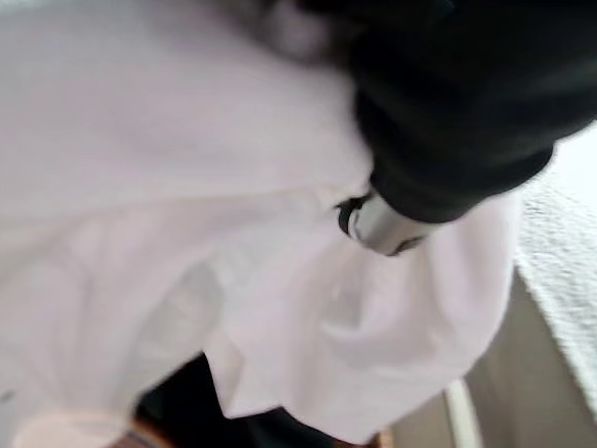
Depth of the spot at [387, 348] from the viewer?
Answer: 137 mm
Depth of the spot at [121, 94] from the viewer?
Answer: 80 mm
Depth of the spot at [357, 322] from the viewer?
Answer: 138 mm
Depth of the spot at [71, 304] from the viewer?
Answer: 145 mm
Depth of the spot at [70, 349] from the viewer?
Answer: 152 mm
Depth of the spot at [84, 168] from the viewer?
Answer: 88 mm
